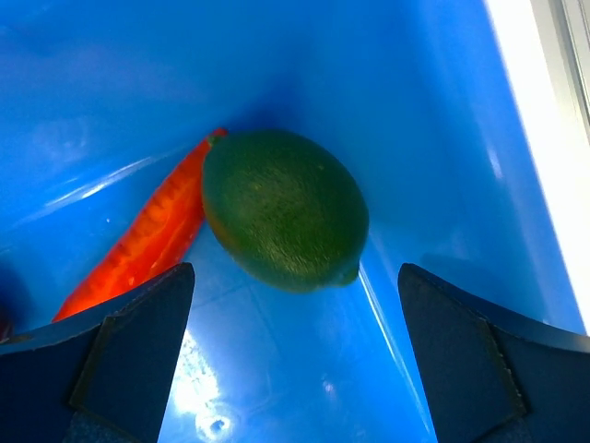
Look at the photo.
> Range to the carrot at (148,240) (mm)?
178 mm
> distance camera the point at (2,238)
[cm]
19.5 cm
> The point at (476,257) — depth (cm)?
21.9 cm
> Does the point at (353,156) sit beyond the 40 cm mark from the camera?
no
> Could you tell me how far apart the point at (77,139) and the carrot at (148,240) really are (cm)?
7.0 cm
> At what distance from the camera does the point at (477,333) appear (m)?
0.086 m
